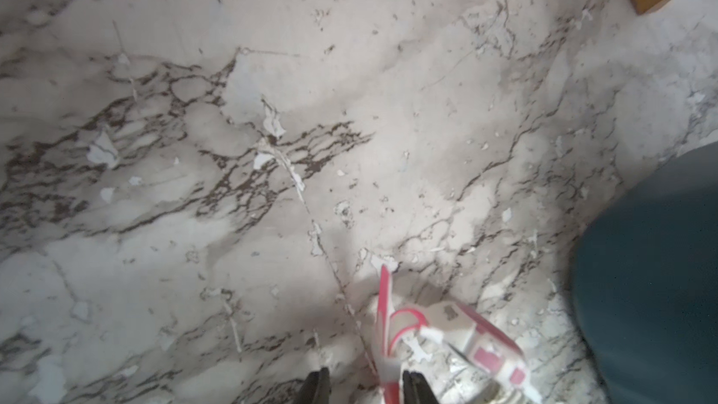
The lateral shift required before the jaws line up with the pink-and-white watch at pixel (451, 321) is 3.3cm to the right.
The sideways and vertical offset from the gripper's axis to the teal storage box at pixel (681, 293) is 10.6cm to the right and 2.5cm up.
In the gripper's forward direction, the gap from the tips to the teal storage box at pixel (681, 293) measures 1.3cm.
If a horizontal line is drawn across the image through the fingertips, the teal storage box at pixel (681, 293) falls above it.
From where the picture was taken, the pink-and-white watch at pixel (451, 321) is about 10.7cm away.
